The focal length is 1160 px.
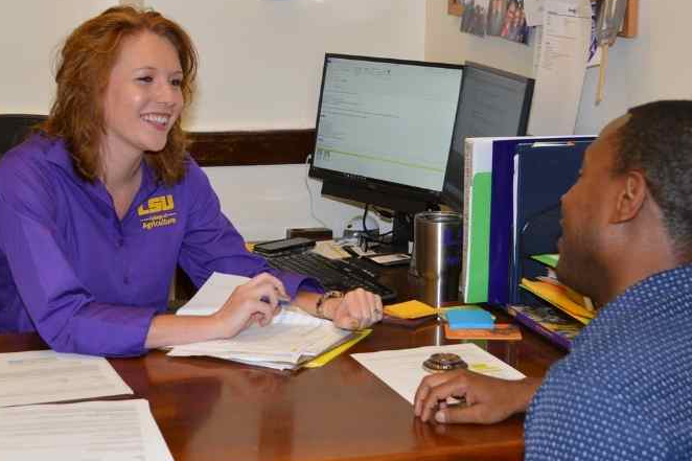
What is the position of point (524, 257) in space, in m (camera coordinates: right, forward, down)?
(0.35, 2.25, 0.05)

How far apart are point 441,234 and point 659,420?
1.25 meters

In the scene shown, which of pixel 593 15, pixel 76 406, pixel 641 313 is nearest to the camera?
pixel 641 313

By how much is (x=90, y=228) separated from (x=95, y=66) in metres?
0.31

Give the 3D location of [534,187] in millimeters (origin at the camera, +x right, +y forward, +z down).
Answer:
(365, 2231, -83)

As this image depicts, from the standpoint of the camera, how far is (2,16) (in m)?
3.69

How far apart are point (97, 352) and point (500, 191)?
827mm

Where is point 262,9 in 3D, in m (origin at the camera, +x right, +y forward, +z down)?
(-0.25, 3.47, -0.67)

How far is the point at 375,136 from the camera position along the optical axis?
116 inches

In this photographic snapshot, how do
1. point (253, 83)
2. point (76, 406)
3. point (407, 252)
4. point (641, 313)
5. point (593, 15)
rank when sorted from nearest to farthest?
point (641, 313)
point (76, 406)
point (593, 15)
point (407, 252)
point (253, 83)

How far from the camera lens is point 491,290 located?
7.49 feet

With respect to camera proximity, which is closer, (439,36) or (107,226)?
(107,226)

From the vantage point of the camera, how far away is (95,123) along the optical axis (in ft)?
7.26

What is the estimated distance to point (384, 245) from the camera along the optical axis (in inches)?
117

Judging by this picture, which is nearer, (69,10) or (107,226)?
(107,226)

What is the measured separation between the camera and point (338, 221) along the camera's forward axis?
3670 mm

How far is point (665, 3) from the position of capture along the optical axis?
89.0 inches

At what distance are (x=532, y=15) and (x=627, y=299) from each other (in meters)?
1.63

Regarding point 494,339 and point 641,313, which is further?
point 494,339

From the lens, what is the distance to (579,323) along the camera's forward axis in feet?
6.79

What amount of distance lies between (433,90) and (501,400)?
1240 mm

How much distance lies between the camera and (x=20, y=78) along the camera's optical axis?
12.2ft

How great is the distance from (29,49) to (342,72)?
3.99ft
